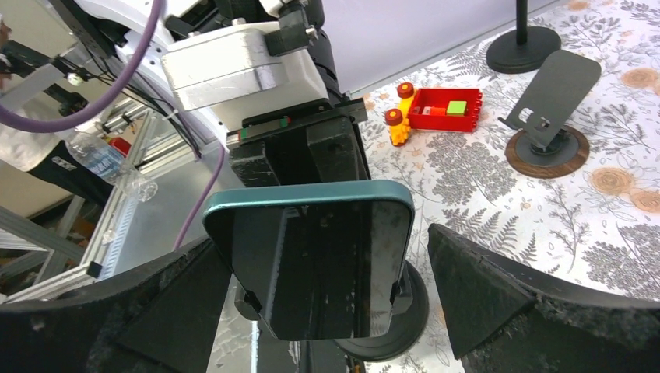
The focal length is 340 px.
- do the fingertips undershoot the green block located at x=457, y=106 when the gripper goes 700 millimeters forward?
1: No 2: Yes
- 1
- Which way, left or right, should the phone stand located at x=559, y=95 be dragged across the image to reach the green block located at x=457, y=106?
1: right 2: left
- 2
- Will moving the gripper forward by 600 millimeters overshoot the phone stand located at x=559, y=95 at the fingertips?
1: Yes 2: No
- 1
